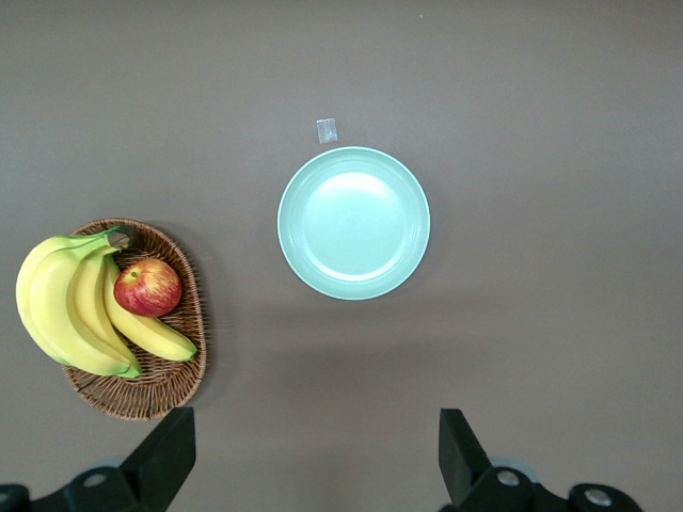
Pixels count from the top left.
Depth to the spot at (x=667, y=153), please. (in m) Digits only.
0.534

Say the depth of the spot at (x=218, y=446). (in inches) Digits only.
23.7

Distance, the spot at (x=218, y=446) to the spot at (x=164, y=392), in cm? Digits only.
11.4

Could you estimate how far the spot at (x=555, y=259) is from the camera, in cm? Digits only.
55.6

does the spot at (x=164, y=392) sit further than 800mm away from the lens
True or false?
false

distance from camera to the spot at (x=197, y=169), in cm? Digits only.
55.5

